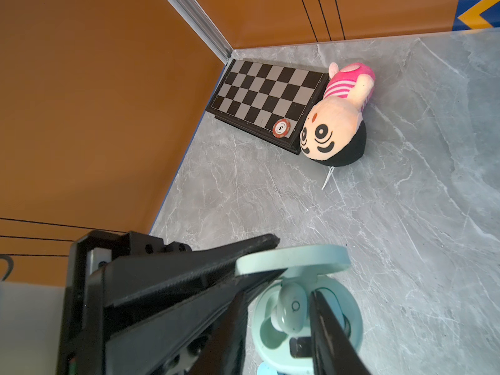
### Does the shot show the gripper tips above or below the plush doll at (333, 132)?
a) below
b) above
a) below

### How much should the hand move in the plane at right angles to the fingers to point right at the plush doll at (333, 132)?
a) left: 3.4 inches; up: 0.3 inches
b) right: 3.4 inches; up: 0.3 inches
b) right: 3.4 inches; up: 0.3 inches

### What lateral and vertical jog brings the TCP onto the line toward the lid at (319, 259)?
right: 0.8 inches; up: 0.7 inches

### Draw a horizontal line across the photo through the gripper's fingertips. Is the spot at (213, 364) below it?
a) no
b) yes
b) yes

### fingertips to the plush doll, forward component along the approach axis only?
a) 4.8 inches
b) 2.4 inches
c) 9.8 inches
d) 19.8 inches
c) 9.8 inches

